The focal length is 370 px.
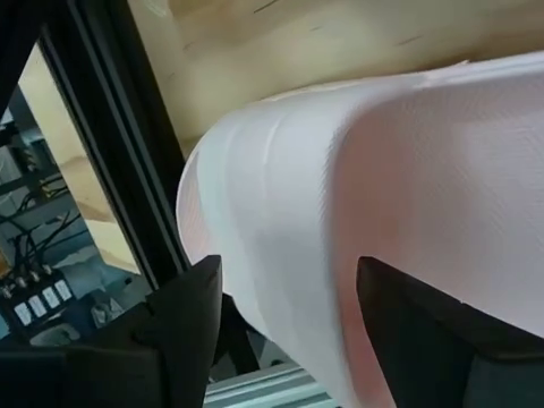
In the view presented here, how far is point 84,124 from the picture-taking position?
203 millimetres

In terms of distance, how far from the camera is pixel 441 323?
0.221ft

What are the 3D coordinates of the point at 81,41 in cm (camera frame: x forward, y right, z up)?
(17.8, -9.5, 8.1)

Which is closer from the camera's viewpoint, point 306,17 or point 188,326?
point 188,326

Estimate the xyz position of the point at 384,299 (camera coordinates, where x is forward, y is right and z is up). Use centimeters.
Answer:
(8.8, 2.7, -2.3)

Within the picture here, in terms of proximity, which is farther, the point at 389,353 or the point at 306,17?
the point at 306,17

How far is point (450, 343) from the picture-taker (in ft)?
0.210

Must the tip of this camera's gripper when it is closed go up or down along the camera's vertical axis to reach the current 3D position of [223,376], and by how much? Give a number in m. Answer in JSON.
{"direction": "down", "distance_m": 0.071}

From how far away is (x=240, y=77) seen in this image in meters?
0.151

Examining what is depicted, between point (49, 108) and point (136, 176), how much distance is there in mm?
123

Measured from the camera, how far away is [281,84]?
14.2cm

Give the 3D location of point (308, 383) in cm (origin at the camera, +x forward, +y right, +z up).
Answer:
(16.8, 1.7, -8.2)

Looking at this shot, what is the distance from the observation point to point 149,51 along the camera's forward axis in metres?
0.178

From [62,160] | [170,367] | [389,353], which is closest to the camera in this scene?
[170,367]

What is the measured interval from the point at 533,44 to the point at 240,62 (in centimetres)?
9.6

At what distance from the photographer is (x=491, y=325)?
0.067 meters

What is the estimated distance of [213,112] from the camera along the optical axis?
0.169 metres

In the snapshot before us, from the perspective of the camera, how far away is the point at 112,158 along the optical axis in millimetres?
215

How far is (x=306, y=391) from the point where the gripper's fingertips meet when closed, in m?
0.088

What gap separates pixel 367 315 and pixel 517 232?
0.052m

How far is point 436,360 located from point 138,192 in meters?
0.190

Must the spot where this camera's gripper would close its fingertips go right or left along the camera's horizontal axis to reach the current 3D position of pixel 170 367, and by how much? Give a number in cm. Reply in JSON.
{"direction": "left", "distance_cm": 2.3}

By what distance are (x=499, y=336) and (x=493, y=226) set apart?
0.057 metres

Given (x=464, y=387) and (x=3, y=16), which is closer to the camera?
(x=464, y=387)

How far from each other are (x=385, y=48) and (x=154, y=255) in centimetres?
18.8

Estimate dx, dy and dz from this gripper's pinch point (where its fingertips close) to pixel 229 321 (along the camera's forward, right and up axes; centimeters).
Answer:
(10.1, -3.0, -4.8)

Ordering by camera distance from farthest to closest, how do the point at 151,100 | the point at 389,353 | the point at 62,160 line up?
the point at 62,160 → the point at 151,100 → the point at 389,353
